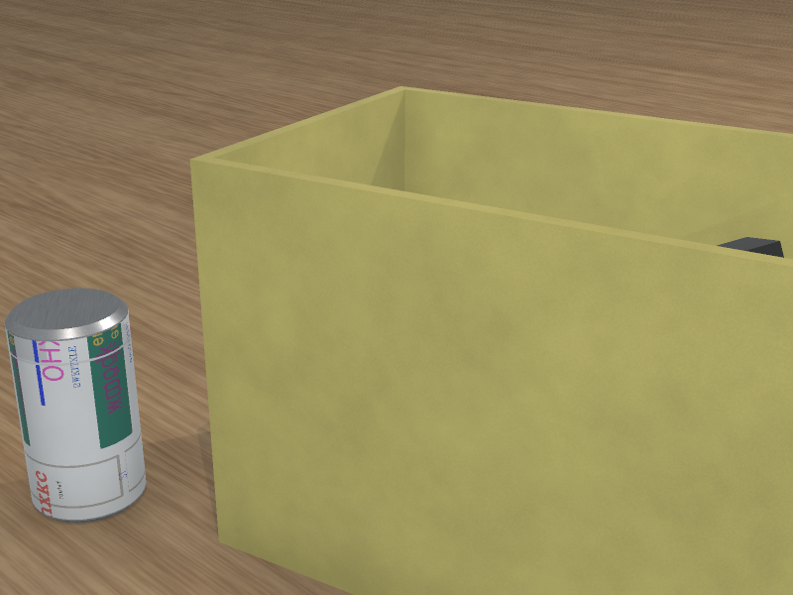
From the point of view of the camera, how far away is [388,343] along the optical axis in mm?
482

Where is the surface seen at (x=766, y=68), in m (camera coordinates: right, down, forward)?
(0.661, -0.408, 1.889)

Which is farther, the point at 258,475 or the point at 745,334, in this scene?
the point at 258,475

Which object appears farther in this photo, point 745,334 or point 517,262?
point 517,262

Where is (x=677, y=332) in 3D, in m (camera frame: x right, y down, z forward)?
(0.108, 0.014, 0.407)

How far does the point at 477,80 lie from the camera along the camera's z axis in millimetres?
1786

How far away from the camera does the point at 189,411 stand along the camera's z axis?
2.394 feet

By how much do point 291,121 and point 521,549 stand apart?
1.11 metres

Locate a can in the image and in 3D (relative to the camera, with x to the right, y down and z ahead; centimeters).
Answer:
(77, 403), at (-17.3, 5.7, 57.5)

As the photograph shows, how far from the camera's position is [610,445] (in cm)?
44.0

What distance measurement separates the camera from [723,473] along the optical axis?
1.370 ft

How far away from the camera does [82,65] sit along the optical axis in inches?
74.89

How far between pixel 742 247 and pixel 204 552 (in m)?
0.33

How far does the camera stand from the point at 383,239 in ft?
1.52

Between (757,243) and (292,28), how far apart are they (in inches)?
75.82

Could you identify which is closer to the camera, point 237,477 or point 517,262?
point 517,262

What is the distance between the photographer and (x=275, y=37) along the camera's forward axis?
220.1cm

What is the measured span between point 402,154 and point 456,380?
0.24 meters
